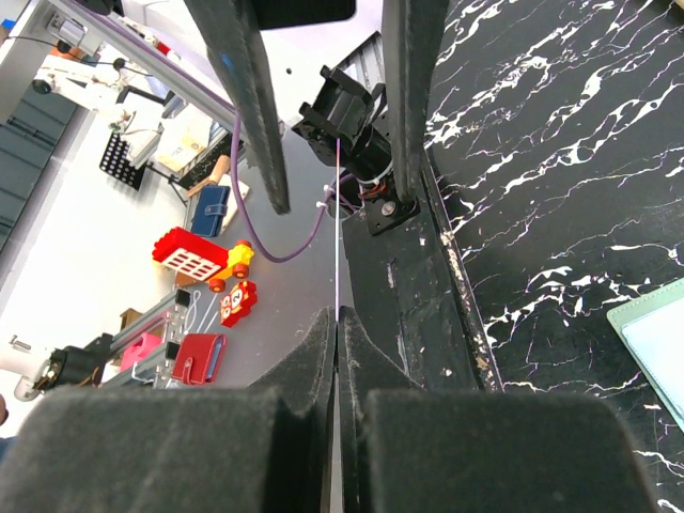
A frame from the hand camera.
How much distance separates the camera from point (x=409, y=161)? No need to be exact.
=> 135 millimeters from the camera.
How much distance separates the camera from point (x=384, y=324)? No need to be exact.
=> 446 millimeters from the camera.
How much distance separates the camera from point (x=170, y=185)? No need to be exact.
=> 2914 millimeters from the camera.
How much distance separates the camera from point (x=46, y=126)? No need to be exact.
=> 2367 millimeters from the camera.
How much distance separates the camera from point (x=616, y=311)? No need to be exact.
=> 298 millimeters from the camera.
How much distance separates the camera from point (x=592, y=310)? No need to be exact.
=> 316 millimeters from the camera.
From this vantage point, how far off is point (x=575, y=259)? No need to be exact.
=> Roughly 340 millimeters from the viewpoint.
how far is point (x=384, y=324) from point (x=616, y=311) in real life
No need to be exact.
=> Around 215 millimeters, point to point.
